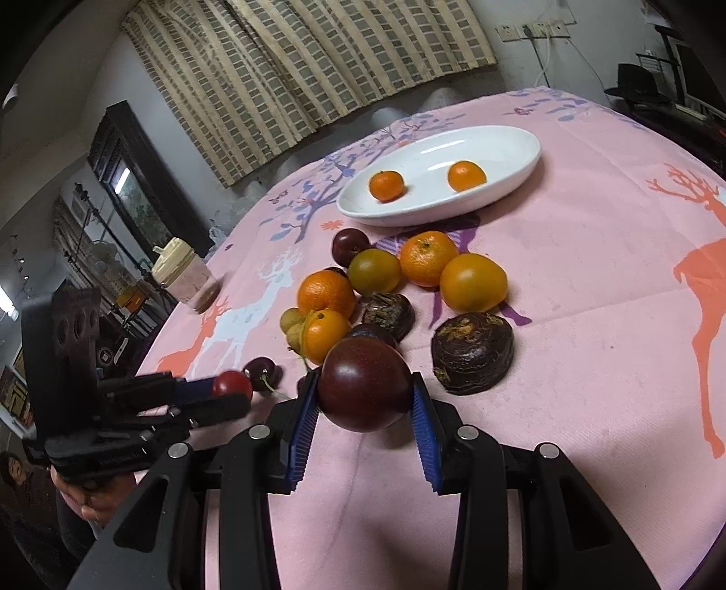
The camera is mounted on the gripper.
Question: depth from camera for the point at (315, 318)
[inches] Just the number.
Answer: 7.0

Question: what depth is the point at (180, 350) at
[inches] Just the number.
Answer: 14.1

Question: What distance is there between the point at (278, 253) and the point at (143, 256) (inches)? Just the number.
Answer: 79.7

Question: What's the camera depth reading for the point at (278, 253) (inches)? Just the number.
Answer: 15.7

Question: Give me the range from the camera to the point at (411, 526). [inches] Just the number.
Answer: 3.7

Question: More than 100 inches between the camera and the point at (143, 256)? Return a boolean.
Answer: false

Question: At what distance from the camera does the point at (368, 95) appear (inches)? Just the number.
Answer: 35.5

